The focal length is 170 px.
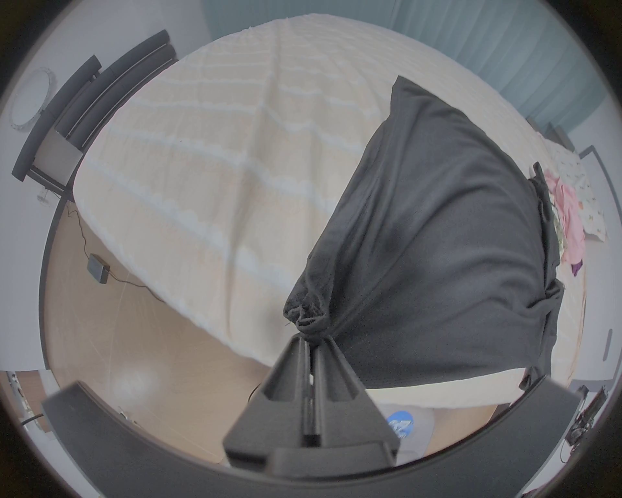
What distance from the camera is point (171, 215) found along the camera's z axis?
0.135 meters

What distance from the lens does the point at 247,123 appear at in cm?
16.1

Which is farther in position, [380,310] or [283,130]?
[283,130]

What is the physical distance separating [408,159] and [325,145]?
0.087 m

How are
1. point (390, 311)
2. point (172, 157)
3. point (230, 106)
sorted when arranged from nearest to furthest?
point (390, 311)
point (172, 157)
point (230, 106)

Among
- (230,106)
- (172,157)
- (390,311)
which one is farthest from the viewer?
(230,106)

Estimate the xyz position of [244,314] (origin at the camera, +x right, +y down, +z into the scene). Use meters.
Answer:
(-0.052, 0.052, 0.123)

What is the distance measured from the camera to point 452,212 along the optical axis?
135 millimetres

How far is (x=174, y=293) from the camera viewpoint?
0.128 meters

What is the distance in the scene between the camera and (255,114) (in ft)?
0.534

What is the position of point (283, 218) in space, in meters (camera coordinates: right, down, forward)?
(-0.022, -0.025, 0.138)

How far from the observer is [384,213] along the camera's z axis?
13.1 centimetres

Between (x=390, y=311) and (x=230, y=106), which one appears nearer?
(x=390, y=311)

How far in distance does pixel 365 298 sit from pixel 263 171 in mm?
142

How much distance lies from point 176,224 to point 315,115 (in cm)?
19.2

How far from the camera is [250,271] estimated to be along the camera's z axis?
0.128m

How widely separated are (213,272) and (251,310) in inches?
1.79

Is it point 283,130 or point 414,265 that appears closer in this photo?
point 414,265

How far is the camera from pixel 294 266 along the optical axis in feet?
0.427

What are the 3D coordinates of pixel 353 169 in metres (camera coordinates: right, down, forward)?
(0.043, -0.077, 0.153)

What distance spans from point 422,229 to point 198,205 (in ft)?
0.677

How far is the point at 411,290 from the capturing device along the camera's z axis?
126 mm

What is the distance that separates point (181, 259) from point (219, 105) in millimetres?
214
